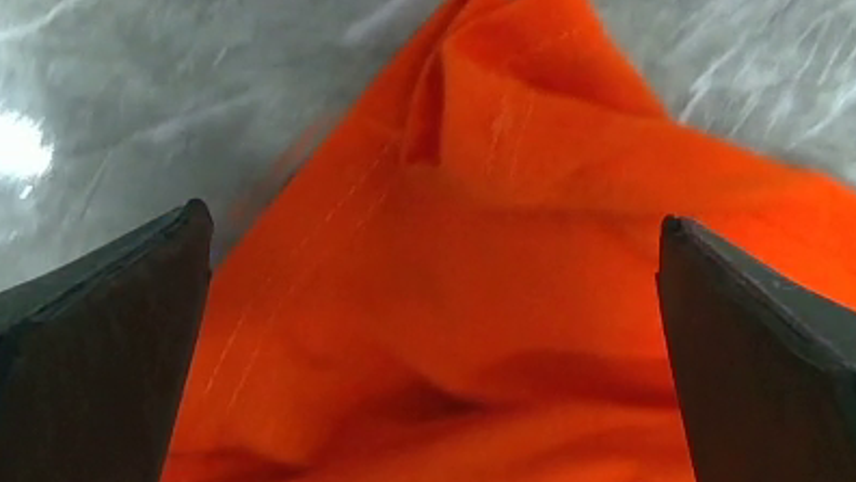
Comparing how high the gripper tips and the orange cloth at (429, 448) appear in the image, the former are higher.
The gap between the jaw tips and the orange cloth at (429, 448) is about 65 mm.
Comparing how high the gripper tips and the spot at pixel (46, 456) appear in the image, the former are higher.
